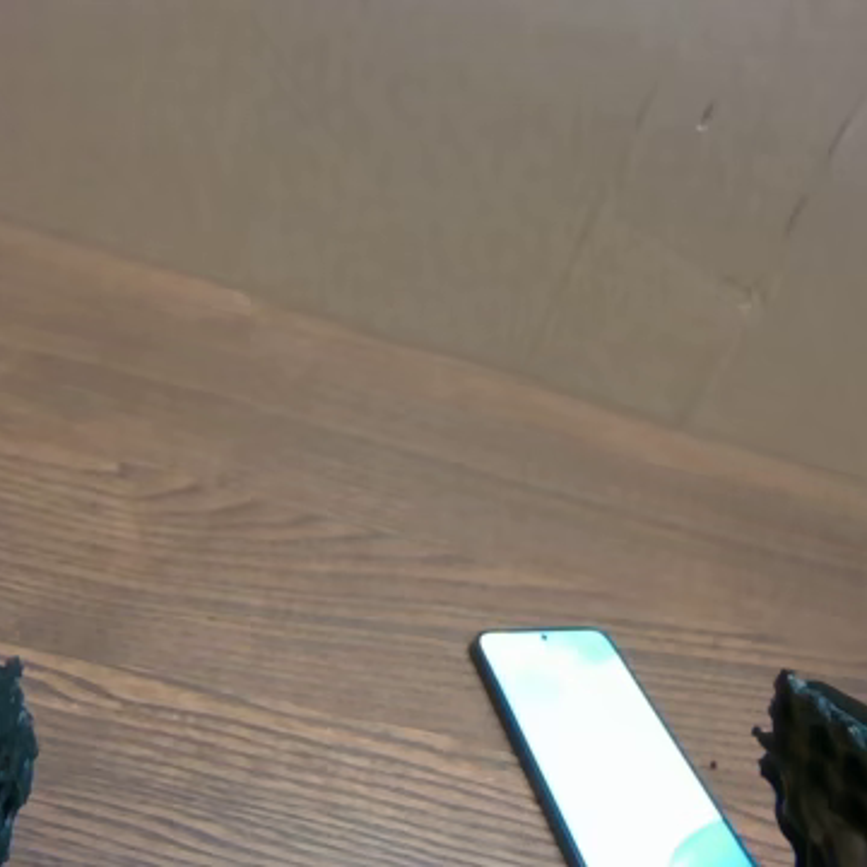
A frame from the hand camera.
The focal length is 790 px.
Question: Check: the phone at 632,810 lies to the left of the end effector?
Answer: no

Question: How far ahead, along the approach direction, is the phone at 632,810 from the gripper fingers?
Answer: roughly 14 centimeters

